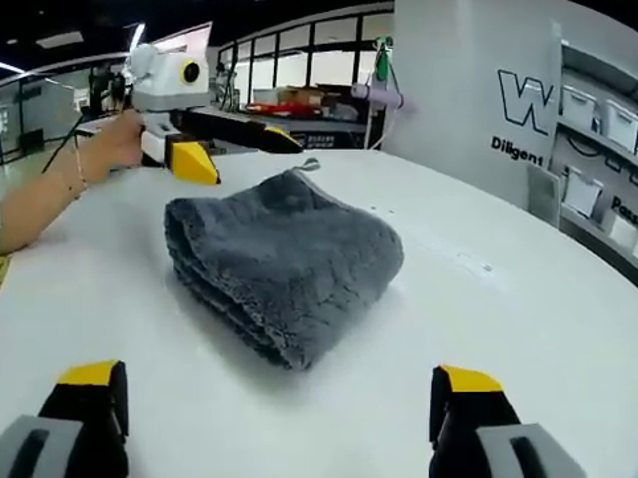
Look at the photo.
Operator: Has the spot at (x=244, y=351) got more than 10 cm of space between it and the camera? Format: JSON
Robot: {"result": true}
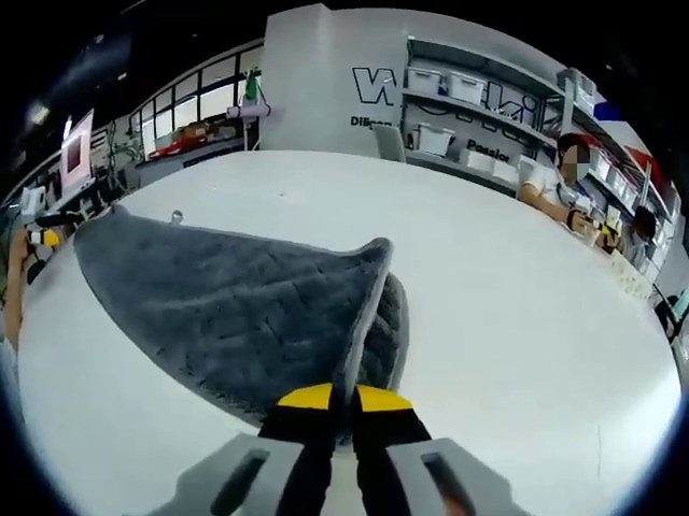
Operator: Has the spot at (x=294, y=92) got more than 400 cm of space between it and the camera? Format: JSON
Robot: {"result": false}
